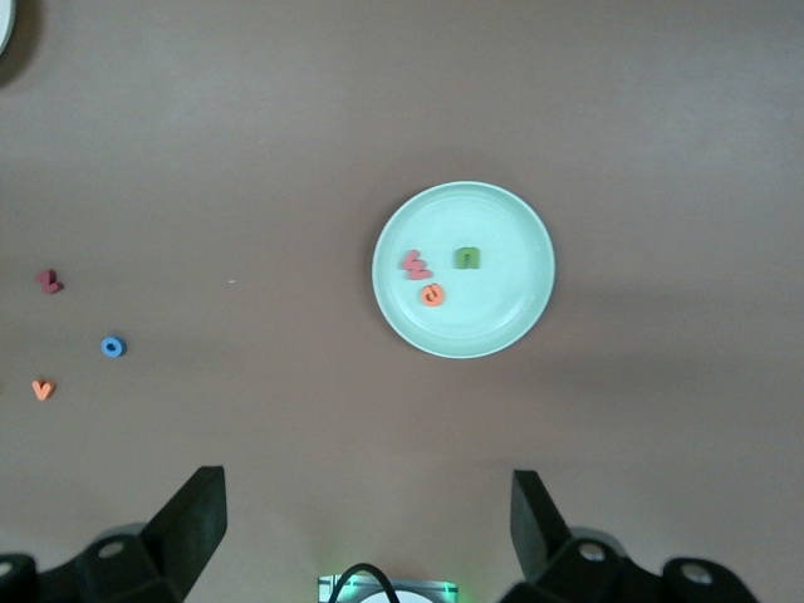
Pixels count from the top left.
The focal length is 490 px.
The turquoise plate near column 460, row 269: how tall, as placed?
Approx. 21 mm.
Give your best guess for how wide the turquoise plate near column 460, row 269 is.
Approx. 199 mm.
